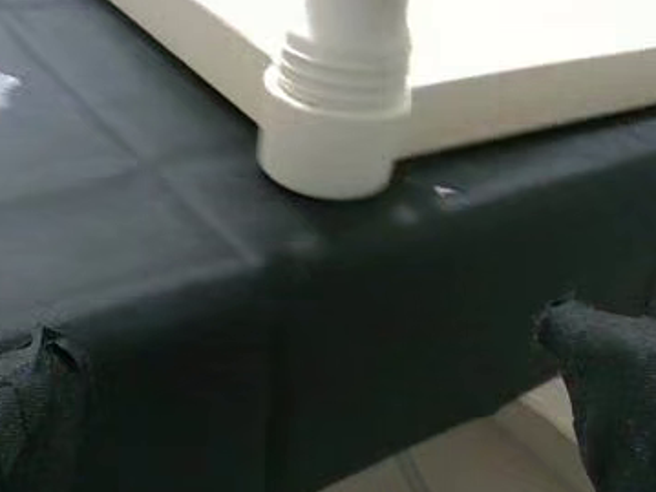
Distance of the corner socket at x=342, y=106 from the lens (inches)? Tell me briefly.
Looks like 10.8 inches.
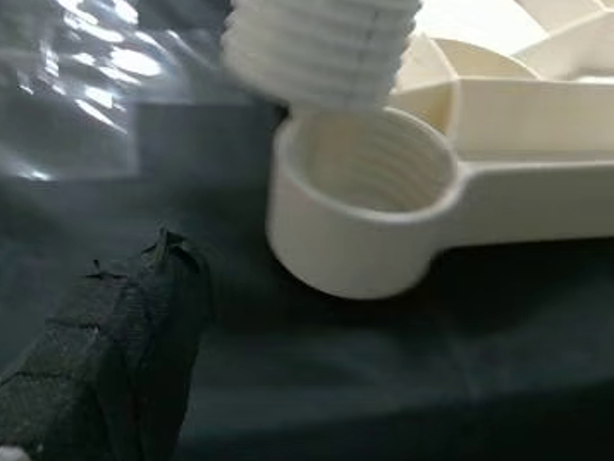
Distance of the point at x=167, y=313 from the lens (inches)? Tell me briefly.
Looks like 3.4 inches.
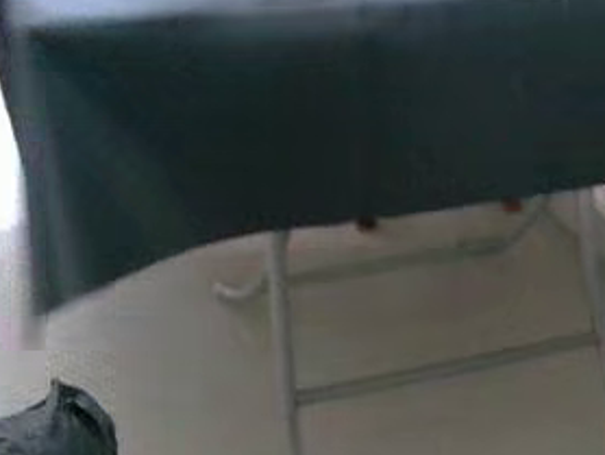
Distance of the cloth at x=453, y=33 from the lens (inches)? Tell me briefly.
Looks like 17.6 inches.
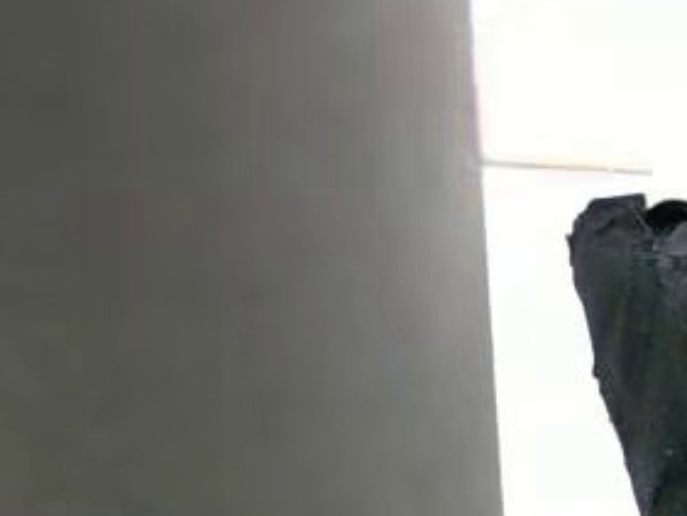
Distance of the point at x=69, y=18 from the lens (inches)? Tell me briefly.
Looks like 1.8 inches.
